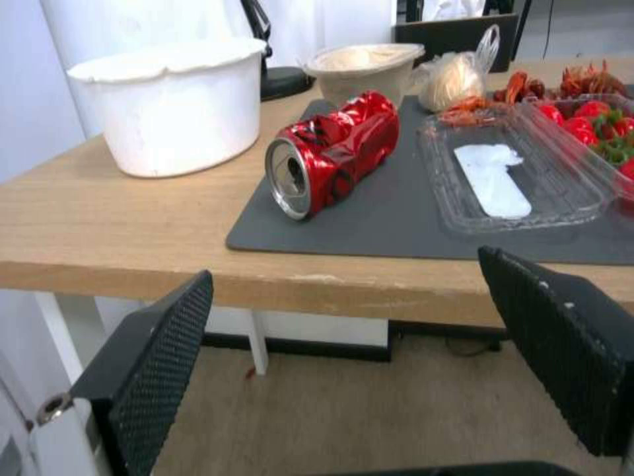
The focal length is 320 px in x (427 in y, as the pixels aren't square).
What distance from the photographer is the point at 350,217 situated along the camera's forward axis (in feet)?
0.917

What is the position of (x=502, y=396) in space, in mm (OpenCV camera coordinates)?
(584, 367, 1006)

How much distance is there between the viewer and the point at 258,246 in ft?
0.861

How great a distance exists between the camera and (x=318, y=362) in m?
1.156

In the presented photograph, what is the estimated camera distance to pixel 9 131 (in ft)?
2.477

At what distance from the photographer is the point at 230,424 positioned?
102.1cm

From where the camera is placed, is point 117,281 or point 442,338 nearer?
point 117,281

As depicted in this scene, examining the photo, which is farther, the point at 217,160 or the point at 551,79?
the point at 551,79

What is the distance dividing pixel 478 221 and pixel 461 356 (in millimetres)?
1026

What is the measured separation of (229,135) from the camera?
394 mm

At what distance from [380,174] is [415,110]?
187 millimetres

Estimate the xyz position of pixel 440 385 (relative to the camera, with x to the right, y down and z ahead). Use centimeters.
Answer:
(40.6, 35.6, 105.3)

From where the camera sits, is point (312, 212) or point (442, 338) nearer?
point (312, 212)

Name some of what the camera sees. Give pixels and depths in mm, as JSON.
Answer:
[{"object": "crushed red can", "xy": [333, 152], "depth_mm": 275}]

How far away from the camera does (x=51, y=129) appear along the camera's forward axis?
0.849 meters

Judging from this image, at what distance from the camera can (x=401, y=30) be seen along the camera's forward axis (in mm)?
627

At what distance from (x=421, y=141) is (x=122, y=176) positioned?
37.2cm
